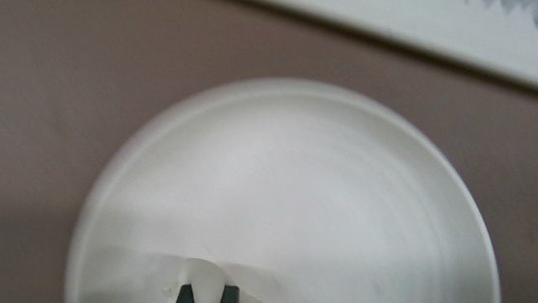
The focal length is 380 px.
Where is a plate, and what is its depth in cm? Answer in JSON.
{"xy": [328, 209], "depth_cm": 19.5}
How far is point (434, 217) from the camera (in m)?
0.187
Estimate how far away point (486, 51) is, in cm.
20.0
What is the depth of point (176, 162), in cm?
19.3
